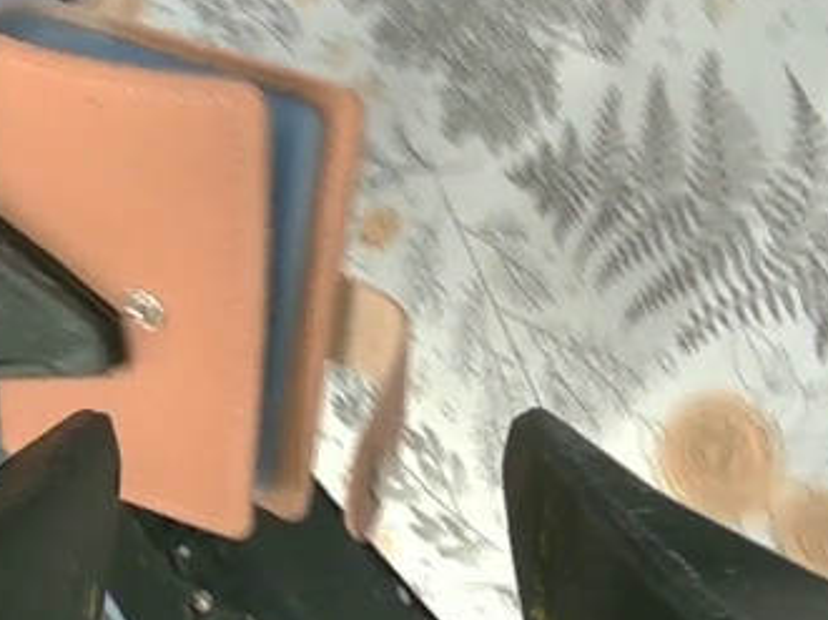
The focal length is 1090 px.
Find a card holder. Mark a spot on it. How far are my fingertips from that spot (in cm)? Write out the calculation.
Where the fingertips would meet: at (307, 435), depth ≈ 14.9 cm
Card holder: at (166, 156), depth ≈ 19.7 cm
Ahead = object depth − fingertip depth = 19.7 − 14.9 = 4.8 cm
Right of the fingertips ≈ -2.6 cm
Down from the fingertips ≈ -4.4 cm
Distance = √(ahead² + right² + down²) = √(4.8² + (-2.6)² + (-4.4)²) = 7.0 cm
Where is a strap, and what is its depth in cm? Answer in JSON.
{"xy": [372, 315], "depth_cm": 22.6}
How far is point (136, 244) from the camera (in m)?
0.21
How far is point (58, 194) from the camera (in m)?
0.21
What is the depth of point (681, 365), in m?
0.37
